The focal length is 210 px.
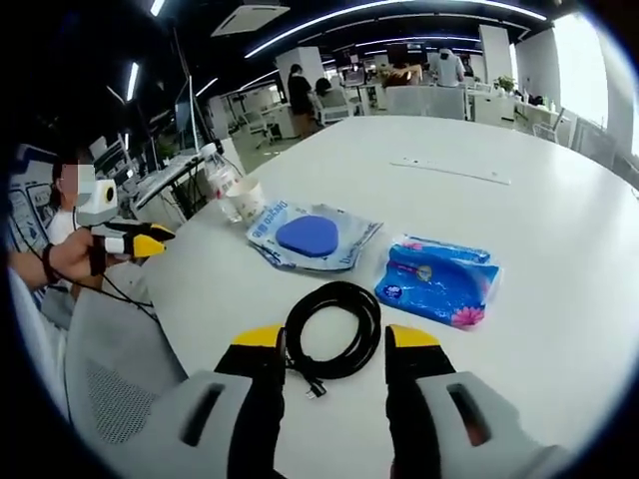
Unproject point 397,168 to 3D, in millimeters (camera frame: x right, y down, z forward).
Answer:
(159, -153, 457)

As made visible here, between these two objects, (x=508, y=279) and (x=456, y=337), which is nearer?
(x=456, y=337)

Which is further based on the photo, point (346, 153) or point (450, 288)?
point (346, 153)

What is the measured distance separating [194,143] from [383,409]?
27.59 inches

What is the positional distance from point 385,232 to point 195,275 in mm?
340

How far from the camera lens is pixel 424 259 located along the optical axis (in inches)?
8.75

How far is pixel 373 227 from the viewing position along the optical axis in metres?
0.297

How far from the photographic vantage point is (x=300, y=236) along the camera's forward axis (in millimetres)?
322

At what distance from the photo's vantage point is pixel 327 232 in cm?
31.3

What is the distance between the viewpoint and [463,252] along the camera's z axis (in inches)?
9.00

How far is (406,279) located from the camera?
0.757 feet

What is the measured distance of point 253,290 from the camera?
0.275 metres

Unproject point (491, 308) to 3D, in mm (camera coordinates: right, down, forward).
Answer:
(180, 84, 172)

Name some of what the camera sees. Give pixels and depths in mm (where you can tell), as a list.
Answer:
- coiled black cable [335, 330]
- blue tissue pack [437, 282]: 212 mm
- water bottle [220, 182]
- white round table [559, 199]
- paper cup [247, 199]: 342 mm

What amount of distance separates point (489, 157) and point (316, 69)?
4725 mm

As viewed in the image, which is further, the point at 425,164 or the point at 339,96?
the point at 339,96

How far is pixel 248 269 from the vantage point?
308mm

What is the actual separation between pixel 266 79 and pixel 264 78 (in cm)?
6.0
